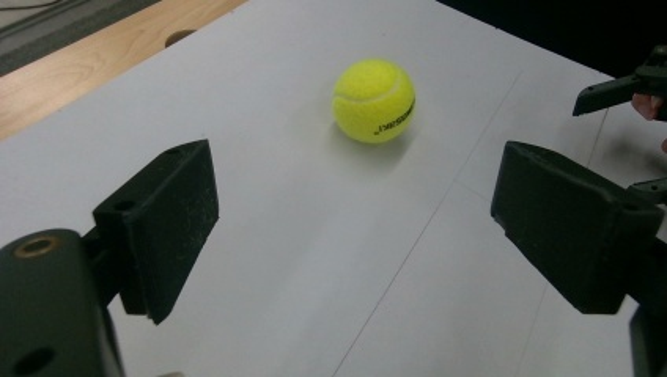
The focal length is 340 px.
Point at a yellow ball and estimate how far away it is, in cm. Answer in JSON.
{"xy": [373, 90], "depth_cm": 24.7}
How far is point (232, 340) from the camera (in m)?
0.200
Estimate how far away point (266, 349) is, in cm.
20.0
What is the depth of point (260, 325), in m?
0.206
